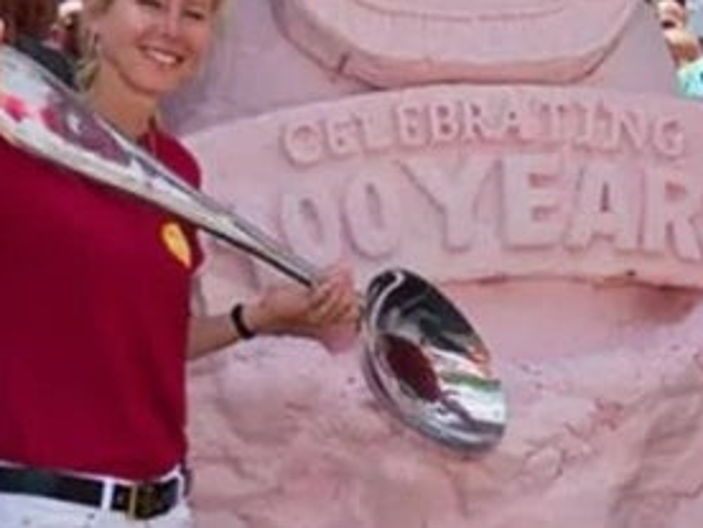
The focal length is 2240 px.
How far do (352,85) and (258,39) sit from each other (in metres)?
0.20

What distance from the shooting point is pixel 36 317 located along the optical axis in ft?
9.40

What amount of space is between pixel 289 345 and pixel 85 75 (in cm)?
84

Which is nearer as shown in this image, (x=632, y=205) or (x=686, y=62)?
(x=632, y=205)

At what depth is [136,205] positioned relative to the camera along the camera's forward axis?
294 cm

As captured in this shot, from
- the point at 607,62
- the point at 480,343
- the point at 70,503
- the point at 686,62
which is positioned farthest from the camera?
the point at 686,62

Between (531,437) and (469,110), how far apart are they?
0.62m

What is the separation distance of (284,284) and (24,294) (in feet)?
3.03

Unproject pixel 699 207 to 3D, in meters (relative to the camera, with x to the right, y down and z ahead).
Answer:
(0.65, -0.11, 4.19)

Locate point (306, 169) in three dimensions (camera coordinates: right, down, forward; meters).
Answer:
(-0.08, -0.17, 4.00)

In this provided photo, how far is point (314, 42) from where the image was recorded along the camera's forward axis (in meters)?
4.12

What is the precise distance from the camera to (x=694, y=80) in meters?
8.37

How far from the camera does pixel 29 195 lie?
2.84m

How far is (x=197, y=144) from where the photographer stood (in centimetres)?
395

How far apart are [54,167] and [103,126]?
0.08 meters

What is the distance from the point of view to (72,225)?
2859mm

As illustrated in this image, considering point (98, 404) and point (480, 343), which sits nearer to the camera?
point (98, 404)

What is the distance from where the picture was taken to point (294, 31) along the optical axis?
4147 millimetres

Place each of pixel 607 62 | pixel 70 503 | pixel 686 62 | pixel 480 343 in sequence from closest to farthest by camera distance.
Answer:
pixel 70 503 < pixel 480 343 < pixel 607 62 < pixel 686 62

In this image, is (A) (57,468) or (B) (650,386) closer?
(A) (57,468)

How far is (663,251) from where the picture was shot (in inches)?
163

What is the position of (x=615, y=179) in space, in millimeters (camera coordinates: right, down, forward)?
(484, -154, 4112)

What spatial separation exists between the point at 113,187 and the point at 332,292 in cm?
47
